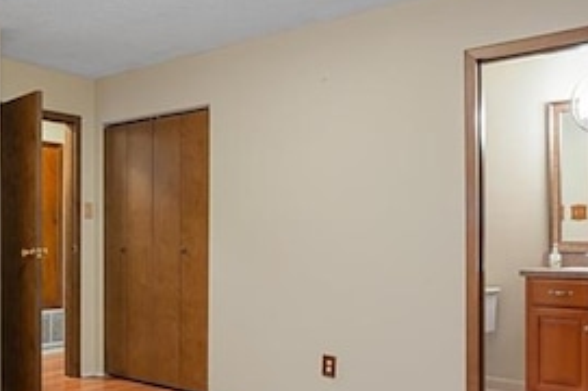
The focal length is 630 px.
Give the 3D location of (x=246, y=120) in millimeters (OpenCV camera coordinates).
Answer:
(-342, -497, 4361)

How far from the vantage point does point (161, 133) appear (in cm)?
489

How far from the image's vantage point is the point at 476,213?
3378mm

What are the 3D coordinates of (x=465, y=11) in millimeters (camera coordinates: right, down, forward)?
(885, -950, 3511)

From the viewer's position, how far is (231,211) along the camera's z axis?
174 inches

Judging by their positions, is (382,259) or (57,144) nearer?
(382,259)

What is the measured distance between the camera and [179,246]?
4.71 meters

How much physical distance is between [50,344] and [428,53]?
479 cm

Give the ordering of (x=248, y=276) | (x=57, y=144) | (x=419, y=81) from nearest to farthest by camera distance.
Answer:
(x=419, y=81)
(x=248, y=276)
(x=57, y=144)

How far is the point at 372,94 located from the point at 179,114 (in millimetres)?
1644

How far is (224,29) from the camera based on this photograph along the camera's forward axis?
4147 mm

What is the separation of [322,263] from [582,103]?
2.21 meters

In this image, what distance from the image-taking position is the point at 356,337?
373 cm

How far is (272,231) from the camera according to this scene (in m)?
4.18

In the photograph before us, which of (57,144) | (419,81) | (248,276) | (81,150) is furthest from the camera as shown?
(57,144)

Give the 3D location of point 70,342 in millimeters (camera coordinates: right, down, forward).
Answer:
(-1864, 1220, 5035)

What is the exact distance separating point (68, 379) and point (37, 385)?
3.51 feet

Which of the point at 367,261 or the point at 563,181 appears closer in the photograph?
the point at 367,261

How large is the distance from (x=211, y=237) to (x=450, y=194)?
1799 mm

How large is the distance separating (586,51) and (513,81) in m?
0.52

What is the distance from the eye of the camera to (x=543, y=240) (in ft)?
15.8

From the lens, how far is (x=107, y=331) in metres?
5.13

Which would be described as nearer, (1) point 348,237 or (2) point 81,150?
(1) point 348,237
